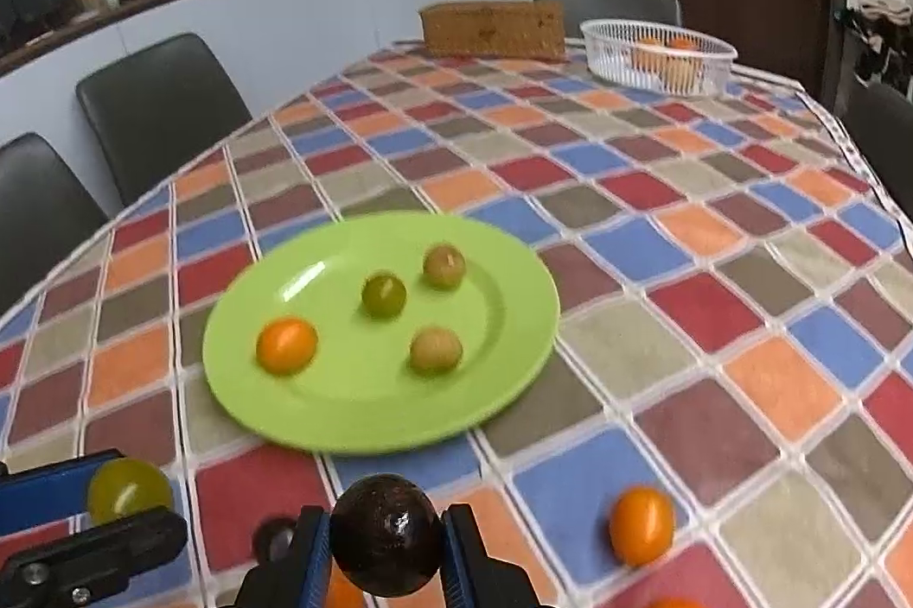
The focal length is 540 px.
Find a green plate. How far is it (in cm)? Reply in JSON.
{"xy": [360, 399], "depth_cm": 29.1}
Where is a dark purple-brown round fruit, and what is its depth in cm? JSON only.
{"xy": [384, 523], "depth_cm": 11.0}
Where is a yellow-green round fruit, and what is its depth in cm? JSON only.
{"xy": [124, 489], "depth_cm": 13.6}
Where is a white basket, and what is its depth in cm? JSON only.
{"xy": [628, 52], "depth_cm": 61.3}
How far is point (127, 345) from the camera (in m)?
0.373
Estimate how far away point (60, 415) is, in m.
0.330
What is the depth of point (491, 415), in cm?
27.7
